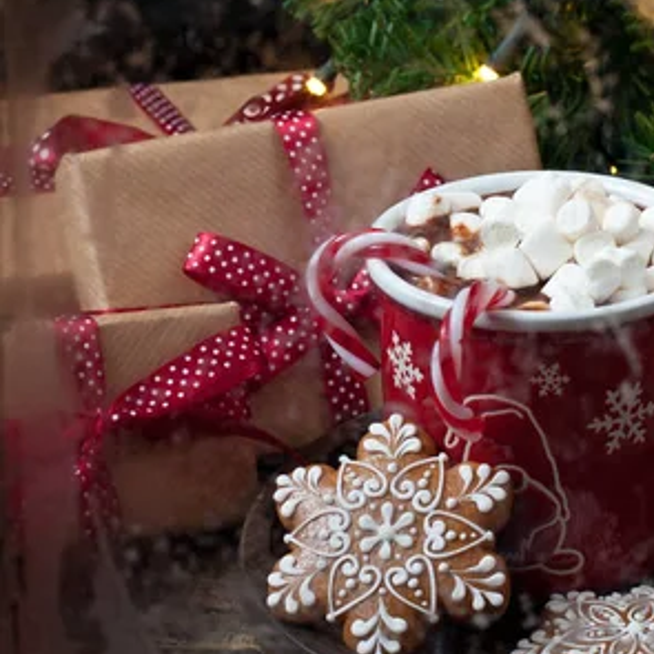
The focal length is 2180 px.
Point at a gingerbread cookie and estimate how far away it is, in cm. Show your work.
Location: (391, 542)
Edge pixels: (269, 581), (511, 502)
Size in pixels = √((511 − 269)² + (581 − 502)²) = 255 px
True size ≈ 6.1 cm
Depth = focal length × true size ÷ size in pixels = 2180 × 6.1 ÷ 255 = 52.1 cm
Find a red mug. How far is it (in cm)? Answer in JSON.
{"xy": [595, 406], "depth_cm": 53.7}
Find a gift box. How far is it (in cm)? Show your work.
Location: (276, 213)
Edge pixels: (76, 284), (528, 120)
Size in pixels = √((528 − 76)² + (284 − 120)²) = 481 px
True size ≈ 12.6 cm
Depth = focal length × true size ÷ size in pixels = 2180 × 12.6 ÷ 481 = 57.1 cm
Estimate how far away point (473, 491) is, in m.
0.519
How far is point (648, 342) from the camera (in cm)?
53.4
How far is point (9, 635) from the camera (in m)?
0.432
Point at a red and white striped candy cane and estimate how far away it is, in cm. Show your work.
Location: (451, 322)
Edge pixels: (320, 247), (482, 422)
Size in pixels = √((482 − 320)² + (422 − 247)²) = 238 px
True size ≈ 6.0 cm
Depth = focal length × true size ÷ size in pixels = 2180 × 6.0 ÷ 238 = 55.0 cm
